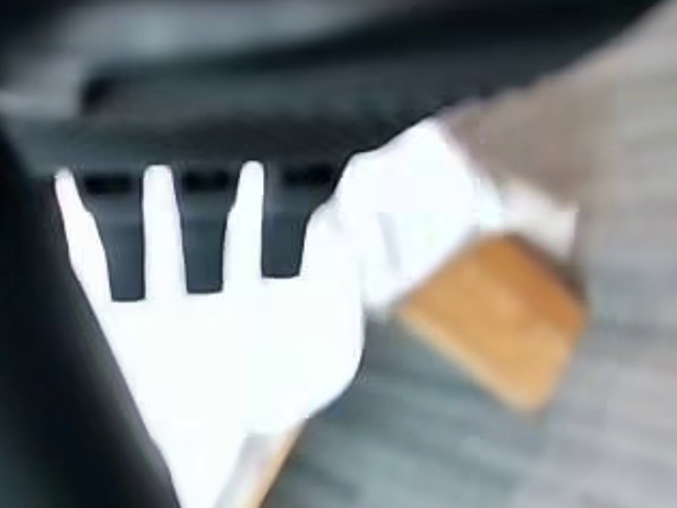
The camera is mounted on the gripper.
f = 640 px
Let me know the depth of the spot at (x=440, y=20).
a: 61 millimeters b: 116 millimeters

a

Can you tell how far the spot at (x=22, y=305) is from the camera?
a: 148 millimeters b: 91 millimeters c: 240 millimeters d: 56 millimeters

d

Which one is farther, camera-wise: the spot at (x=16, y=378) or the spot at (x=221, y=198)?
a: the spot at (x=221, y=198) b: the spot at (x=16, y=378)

a

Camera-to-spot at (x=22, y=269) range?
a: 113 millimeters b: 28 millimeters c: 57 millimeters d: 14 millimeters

c

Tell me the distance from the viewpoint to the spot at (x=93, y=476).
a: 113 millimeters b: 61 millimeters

b

